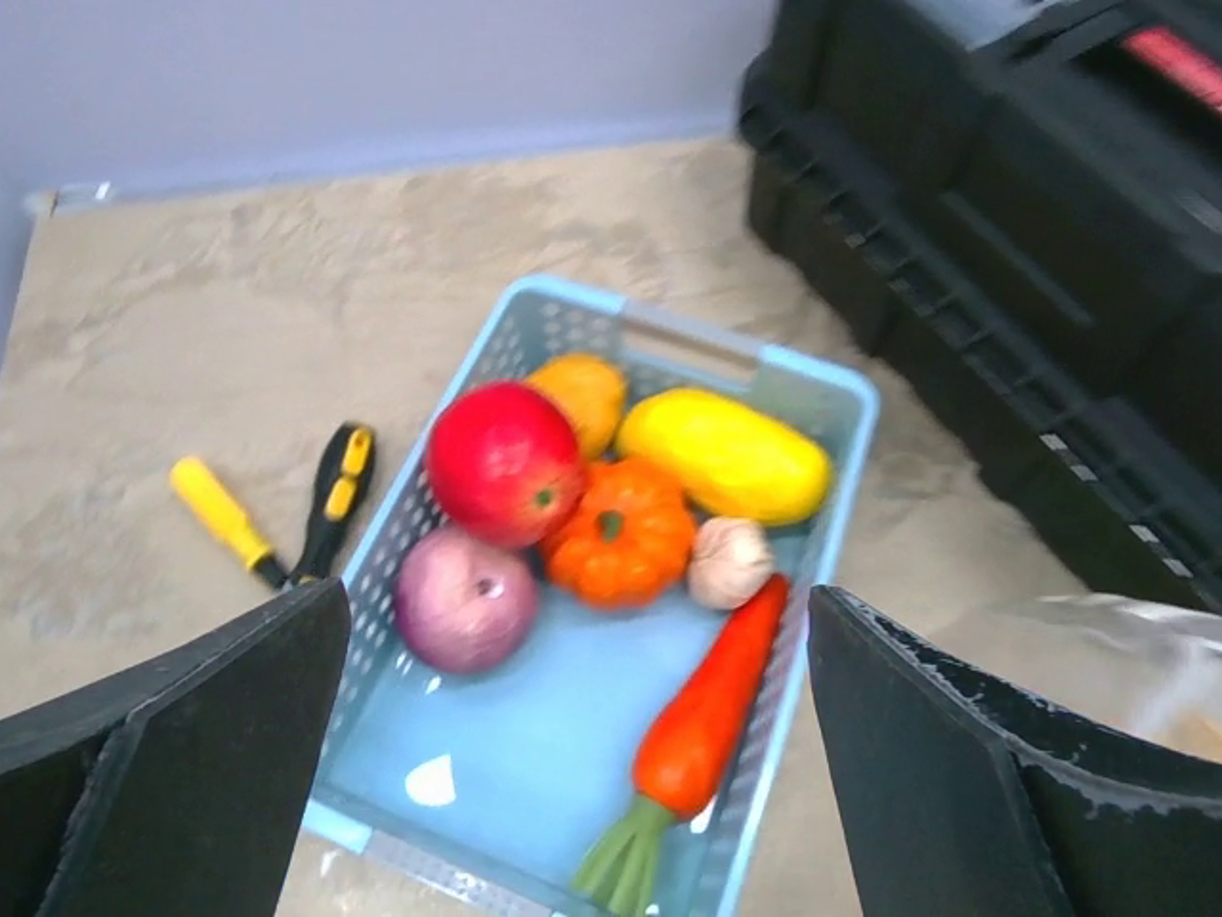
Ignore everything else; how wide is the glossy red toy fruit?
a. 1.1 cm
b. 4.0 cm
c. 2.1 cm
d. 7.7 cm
d
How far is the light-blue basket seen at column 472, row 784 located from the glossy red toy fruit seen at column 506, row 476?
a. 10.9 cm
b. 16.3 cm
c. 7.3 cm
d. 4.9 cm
b
